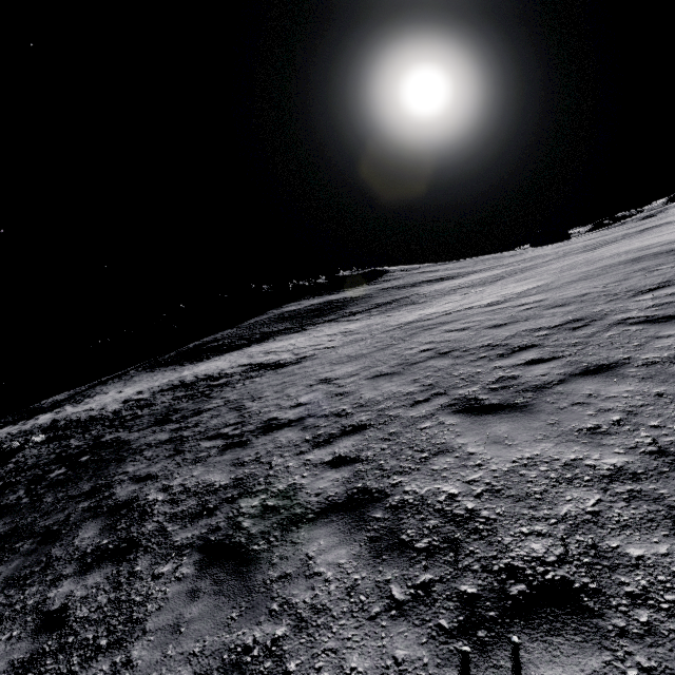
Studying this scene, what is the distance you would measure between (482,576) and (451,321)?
12397mm

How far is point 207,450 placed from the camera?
8.51 metres

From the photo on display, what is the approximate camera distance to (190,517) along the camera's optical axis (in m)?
5.46

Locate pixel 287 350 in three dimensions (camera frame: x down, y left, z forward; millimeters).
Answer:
(953, 3623, 24406)

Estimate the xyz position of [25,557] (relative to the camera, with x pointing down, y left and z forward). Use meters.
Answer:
(4.30, 6.10, 6.61)

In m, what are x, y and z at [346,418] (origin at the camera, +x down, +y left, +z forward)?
(1.68, -0.19, 7.01)

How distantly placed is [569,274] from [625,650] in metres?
18.3

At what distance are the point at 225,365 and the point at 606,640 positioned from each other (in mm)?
25673

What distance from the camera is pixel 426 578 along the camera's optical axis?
9.26ft

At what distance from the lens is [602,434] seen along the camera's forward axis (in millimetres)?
3688

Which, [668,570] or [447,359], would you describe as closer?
[668,570]

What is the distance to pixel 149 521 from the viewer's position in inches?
233

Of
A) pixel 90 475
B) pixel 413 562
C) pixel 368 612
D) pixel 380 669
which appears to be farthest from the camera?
pixel 90 475

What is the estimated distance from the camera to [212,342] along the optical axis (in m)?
44.6

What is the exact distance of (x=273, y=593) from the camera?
3.32 meters

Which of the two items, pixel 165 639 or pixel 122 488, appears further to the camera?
pixel 122 488

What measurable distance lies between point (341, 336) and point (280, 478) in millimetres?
18243

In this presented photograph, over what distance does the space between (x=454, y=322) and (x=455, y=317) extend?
1.19 m

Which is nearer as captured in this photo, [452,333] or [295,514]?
[295,514]

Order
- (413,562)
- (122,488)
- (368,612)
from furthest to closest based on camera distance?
(122,488) > (413,562) > (368,612)

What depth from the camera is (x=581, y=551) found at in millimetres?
2521

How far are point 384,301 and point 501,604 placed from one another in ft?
129

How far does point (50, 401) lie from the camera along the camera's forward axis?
3831 cm
